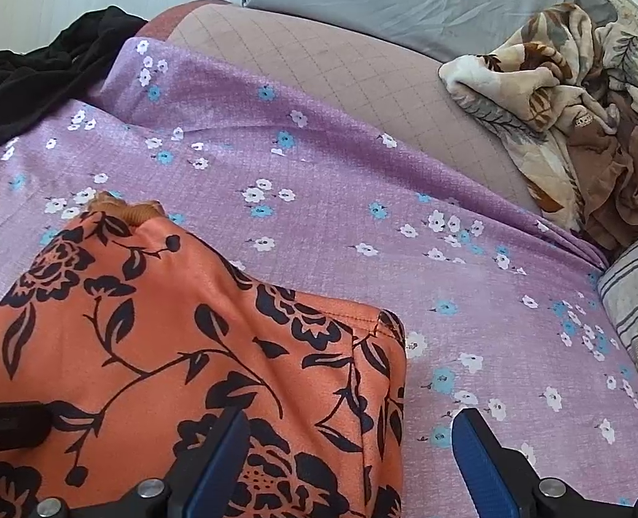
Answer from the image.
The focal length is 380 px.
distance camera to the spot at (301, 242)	355 mm
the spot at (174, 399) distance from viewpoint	141 mm
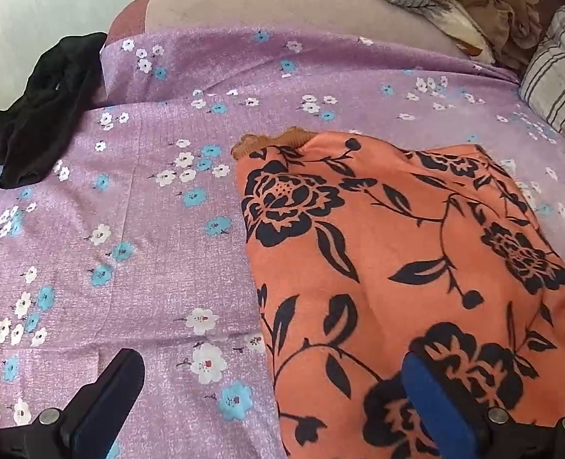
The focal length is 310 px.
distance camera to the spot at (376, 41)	429 mm
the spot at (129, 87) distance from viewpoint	436 mm
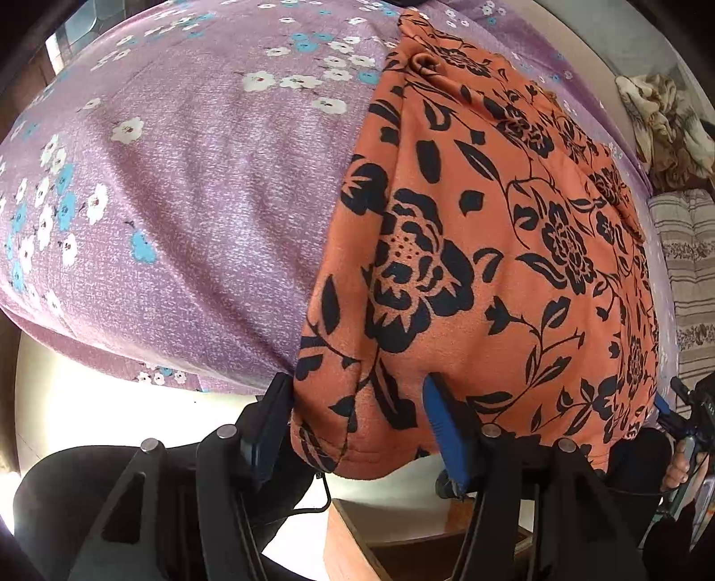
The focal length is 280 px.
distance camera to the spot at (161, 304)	113 mm
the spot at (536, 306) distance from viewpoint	143 mm
